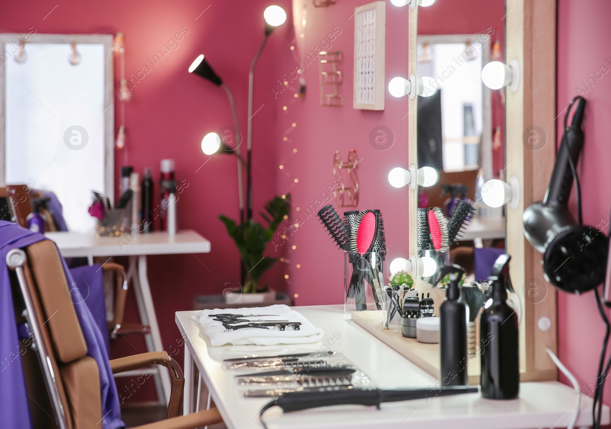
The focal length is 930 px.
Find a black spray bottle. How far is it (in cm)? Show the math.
Position in the image: (499, 338)
Edges: (499, 257), (500, 398)
Size in the image = sqrt((500 - 499)^2 + (398 - 257)^2) = 141 px
Physical size: about 21.2 cm
Distance = focal length * physical size / size in the image = 930 * 21.2 / 141 = 139.8 cm
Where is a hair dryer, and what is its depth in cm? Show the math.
Position in the image: (561, 227)
Edges: (570, 106), (570, 291)
Size in the image = 291 - 106 = 185 px
Physical size: about 26.8 cm
Distance = focal length * physical size / size in the image = 930 * 26.8 / 185 = 134.7 cm
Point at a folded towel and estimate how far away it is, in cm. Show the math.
Position in the image: (258, 333)
Edges: (191, 317), (322, 329)
Size in the image = sqrt((322 - 191)^2 + (329 - 317)^2) = 132 px
Physical size: about 23.8 cm
Distance = focal length * physical size / size in the image = 930 * 23.8 / 132 = 167.7 cm
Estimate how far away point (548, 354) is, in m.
1.484
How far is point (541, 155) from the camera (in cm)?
147.1
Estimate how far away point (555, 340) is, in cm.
148.8
